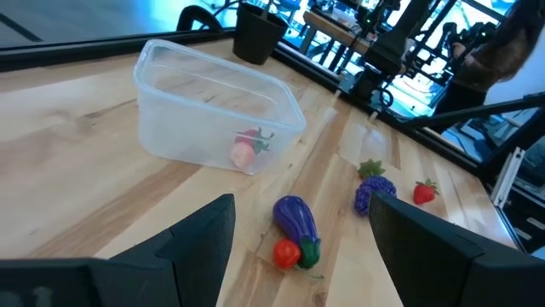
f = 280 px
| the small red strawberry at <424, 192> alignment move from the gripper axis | Right 23.4 centimetres, down 15.3 centimetres. |
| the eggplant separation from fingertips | 17.1 centimetres. |
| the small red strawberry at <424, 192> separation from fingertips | 41.5 centimetres. |
